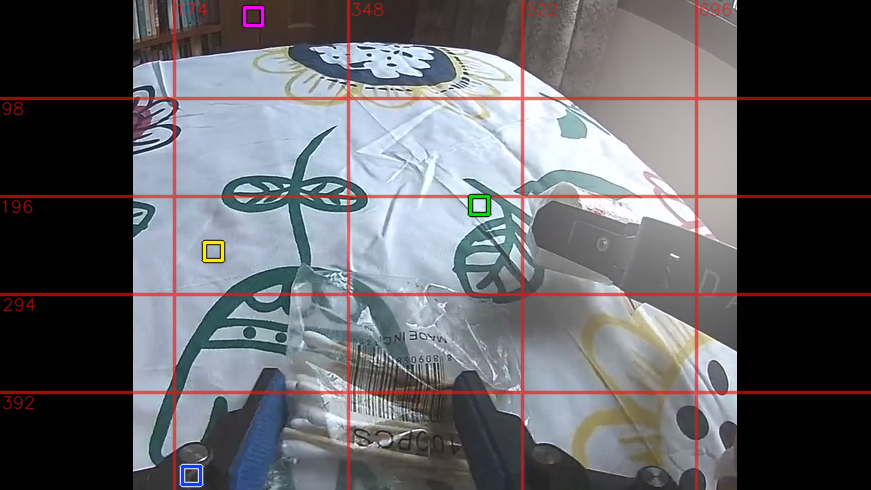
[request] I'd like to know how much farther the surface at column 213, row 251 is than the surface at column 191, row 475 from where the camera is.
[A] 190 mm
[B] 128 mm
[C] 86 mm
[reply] C
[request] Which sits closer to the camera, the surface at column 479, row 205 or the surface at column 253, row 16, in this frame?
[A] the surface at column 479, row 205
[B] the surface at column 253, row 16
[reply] A
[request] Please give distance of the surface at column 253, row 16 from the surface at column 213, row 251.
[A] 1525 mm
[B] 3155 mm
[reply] A
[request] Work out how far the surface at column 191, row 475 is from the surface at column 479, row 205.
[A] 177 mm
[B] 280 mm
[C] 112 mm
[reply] A
